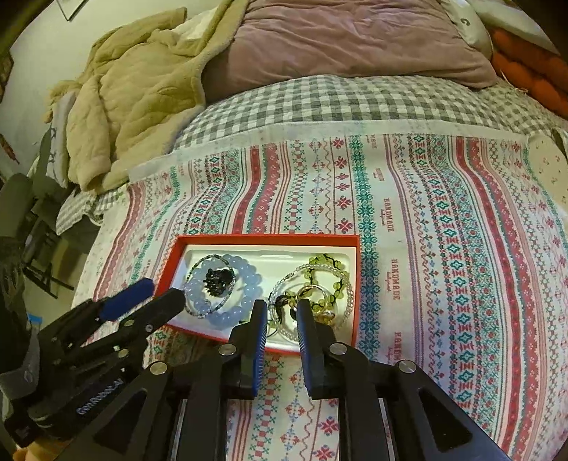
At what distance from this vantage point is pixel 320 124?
11.84 inches

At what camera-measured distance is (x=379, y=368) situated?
0.219 ft

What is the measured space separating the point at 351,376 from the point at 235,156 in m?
0.331

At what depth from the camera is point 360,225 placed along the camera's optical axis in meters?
0.227

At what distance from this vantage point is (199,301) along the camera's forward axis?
7.24 inches

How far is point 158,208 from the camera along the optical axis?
0.366 metres

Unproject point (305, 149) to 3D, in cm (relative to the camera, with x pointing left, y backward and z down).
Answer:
(-3.0, -30.0, -11.3)

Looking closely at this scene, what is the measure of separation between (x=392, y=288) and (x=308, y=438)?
15.2cm

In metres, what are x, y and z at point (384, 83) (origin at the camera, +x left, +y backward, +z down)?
(-0.192, -0.338, -0.288)

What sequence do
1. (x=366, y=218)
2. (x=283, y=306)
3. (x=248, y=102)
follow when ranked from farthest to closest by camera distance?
1. (x=248, y=102)
2. (x=366, y=218)
3. (x=283, y=306)

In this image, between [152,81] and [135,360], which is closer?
[135,360]

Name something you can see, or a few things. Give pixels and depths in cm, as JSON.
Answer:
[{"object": "striped patterned cloth", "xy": [447, 247], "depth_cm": 18.1}, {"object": "checked bedspread", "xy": [318, 101], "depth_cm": 32.9}]

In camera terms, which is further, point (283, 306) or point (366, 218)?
point (366, 218)

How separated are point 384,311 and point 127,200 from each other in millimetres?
522

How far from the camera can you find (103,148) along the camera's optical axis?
45.5 centimetres

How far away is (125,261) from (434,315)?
428 mm

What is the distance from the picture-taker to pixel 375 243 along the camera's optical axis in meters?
0.211

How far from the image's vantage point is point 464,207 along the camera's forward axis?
195 millimetres
